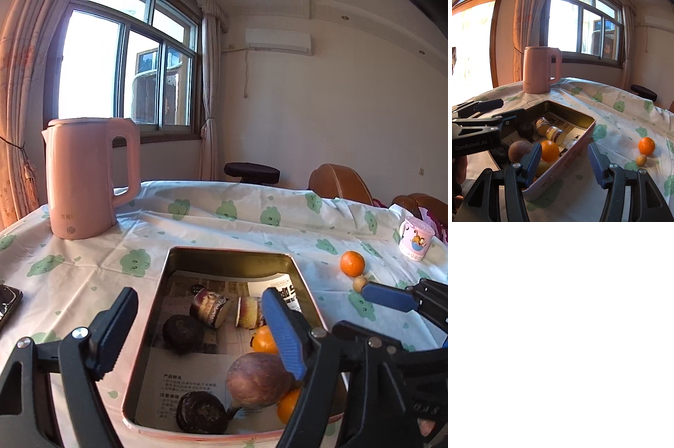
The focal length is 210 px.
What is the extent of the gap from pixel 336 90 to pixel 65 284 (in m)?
2.813

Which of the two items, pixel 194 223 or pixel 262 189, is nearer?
pixel 194 223

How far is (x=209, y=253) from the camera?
24.7cm

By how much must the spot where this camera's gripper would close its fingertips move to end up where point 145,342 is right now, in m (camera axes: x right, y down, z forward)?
(-0.039, 0.043, -0.001)

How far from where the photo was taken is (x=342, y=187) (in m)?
1.248

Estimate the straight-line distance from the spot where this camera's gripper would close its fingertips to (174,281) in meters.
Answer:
0.125

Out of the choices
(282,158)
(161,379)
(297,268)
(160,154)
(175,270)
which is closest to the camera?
(161,379)

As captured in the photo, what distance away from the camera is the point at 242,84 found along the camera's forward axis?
2173 millimetres

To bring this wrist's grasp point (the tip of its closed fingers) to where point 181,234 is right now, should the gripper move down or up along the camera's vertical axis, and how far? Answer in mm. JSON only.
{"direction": "up", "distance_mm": 24}

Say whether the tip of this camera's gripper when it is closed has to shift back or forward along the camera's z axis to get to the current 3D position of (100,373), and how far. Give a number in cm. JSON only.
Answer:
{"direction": "back", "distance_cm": 7.6}

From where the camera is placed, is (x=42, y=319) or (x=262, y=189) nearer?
(x=42, y=319)

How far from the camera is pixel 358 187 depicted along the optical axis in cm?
123.8

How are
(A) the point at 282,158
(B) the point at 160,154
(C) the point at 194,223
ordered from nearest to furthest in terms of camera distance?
(C) the point at 194,223, (B) the point at 160,154, (A) the point at 282,158

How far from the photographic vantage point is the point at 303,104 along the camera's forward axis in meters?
2.065

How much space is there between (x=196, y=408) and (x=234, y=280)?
17.3 centimetres

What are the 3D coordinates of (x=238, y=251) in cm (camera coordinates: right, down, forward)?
(1.7, 3.3, 24.8)

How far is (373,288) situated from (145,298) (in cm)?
23.1

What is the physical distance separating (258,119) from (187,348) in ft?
8.492

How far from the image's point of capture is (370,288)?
0.470ft

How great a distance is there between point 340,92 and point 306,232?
8.078ft

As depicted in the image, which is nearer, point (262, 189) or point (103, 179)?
point (103, 179)

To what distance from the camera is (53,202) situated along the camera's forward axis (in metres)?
0.276

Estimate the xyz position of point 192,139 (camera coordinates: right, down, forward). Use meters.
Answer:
(-0.311, -0.906, 2.116)

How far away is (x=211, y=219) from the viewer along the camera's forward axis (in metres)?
0.399

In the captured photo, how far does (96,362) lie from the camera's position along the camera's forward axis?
0.053 metres

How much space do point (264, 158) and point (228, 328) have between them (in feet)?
8.193

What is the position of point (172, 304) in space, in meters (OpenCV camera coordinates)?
(-0.054, 0.087, 0.210)
